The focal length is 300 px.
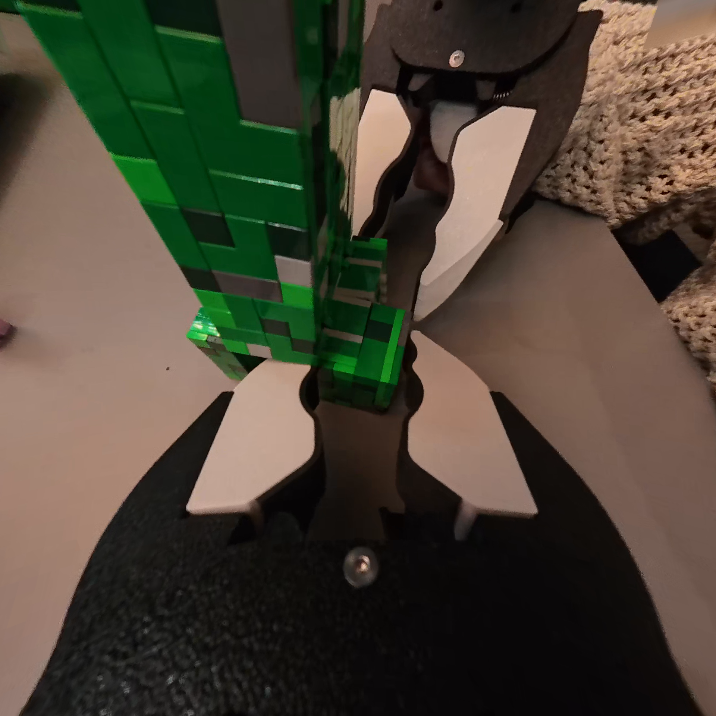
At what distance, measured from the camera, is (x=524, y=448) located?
0.075 meters

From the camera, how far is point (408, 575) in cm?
4.8

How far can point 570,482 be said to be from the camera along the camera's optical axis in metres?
0.067

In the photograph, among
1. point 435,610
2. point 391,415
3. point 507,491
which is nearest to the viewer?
point 435,610

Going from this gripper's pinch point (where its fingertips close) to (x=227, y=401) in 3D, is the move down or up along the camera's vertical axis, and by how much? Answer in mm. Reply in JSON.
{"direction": "down", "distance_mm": 22}

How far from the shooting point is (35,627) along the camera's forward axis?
0.113 meters

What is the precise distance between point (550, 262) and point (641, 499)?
142 millimetres

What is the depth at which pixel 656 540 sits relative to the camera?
13.6cm

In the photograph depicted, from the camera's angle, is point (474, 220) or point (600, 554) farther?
point (474, 220)

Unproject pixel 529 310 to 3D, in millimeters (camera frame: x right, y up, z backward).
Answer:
(105, 29, -184)

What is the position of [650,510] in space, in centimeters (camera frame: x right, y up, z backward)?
(13.8, -7.2, -14.1)

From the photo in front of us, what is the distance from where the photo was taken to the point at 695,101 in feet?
0.554

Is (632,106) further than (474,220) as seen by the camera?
Yes

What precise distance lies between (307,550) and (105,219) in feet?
0.790

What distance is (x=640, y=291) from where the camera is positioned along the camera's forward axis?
194mm

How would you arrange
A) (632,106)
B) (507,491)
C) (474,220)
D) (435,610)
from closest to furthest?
1. (435,610)
2. (507,491)
3. (474,220)
4. (632,106)

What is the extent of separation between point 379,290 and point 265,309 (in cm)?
6.6

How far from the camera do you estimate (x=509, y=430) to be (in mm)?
80

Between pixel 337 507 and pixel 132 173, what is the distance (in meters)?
0.133

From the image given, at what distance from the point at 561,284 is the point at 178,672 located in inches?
9.24

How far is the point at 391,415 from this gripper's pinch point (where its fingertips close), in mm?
43

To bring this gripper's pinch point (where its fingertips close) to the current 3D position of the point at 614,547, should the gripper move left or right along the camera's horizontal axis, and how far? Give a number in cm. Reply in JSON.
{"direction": "right", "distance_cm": 4.7}

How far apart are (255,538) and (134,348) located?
0.462 ft

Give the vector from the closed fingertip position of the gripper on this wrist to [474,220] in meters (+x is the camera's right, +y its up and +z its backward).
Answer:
(0.049, 0.049, 0.016)

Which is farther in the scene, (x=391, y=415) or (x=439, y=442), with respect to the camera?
(x=391, y=415)

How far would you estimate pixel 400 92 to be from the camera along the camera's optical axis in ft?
0.462

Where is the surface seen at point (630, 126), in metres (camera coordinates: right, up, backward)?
(0.167, 0.142, -0.184)
